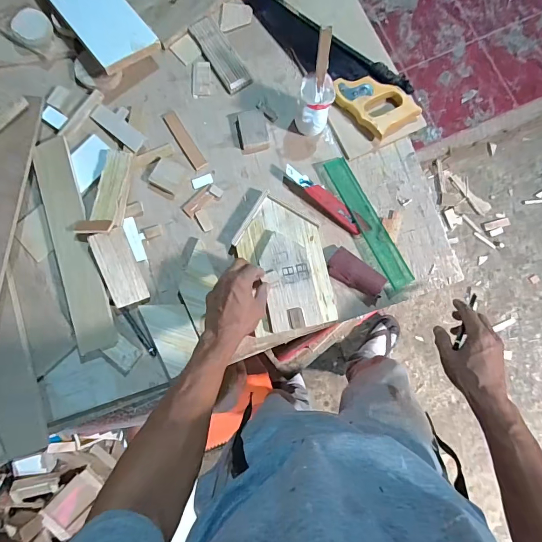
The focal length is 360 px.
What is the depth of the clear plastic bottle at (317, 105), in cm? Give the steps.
Edges: (326, 74), (316, 135)
Actual size ≈ 10.7 cm
Size in the image = sqrt((326 - 316)^2 + (135 - 74)^2) = 62 px
Depth = focal length * actual size / size in the image = 360 * 10.7 / 62 = 62.1 cm
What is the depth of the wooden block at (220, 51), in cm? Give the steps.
Edges: (197, 21), (241, 89)
Actual size ≈ 15.4 cm
Size in the image = sqrt((241 - 197)^2 + (89 - 21)^2) = 81 px
Depth = focal length * actual size / size in the image = 360 * 15.4 / 81 = 68.4 cm
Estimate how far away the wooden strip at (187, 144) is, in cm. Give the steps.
Edges: (165, 112), (202, 168)
Actual size ≈ 12.4 cm
Size in the image = sqrt((202 - 165)^2 + (168 - 112)^2) = 67 px
Depth = focal length * actual size / size in the image = 360 * 12.4 / 67 = 66.6 cm
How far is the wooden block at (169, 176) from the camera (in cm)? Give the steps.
Edges: (153, 167), (181, 183)
Actual size ≈ 5.8 cm
Size in the image = sqrt((181 - 153)^2 + (183 - 167)^2) = 32 px
Depth = focal length * actual size / size in the image = 360 * 5.8 / 32 = 65.2 cm
